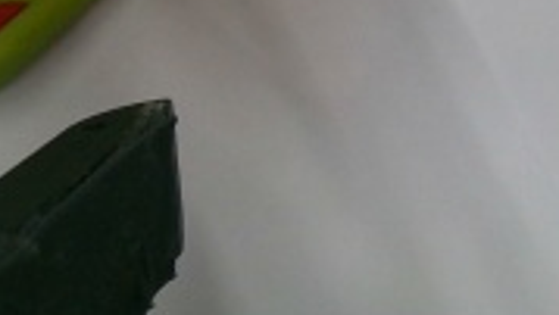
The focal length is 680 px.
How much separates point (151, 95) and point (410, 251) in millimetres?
70

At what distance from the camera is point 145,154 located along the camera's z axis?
81mm

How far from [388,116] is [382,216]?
0.03 meters

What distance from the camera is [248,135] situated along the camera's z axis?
0.517 feet

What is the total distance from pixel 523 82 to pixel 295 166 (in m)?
0.09

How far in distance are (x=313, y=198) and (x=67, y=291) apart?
0.307ft

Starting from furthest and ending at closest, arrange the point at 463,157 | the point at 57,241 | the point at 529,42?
the point at 529,42, the point at 463,157, the point at 57,241

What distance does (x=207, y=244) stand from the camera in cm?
14.5

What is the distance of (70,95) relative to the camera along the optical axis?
0.14 m

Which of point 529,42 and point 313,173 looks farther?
point 529,42

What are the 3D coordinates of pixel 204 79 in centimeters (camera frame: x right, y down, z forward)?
(-1.6, -1.8, 15.8)

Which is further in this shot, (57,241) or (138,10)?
(138,10)

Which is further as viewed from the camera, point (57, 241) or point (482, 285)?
point (482, 285)

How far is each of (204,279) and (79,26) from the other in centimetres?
5.8

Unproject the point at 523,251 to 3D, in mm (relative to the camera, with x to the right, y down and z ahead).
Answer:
(66, 26, 180)

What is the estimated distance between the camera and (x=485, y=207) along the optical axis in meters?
0.18

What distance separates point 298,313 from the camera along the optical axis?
5.83 inches

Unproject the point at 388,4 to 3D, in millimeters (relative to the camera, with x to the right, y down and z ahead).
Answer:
(31, -44, 191)

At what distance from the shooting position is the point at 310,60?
17.2 cm

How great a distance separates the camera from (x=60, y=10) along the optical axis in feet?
0.45

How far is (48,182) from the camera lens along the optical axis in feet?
0.23

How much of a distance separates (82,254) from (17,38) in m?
0.07

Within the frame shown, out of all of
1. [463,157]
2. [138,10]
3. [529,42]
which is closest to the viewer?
[138,10]
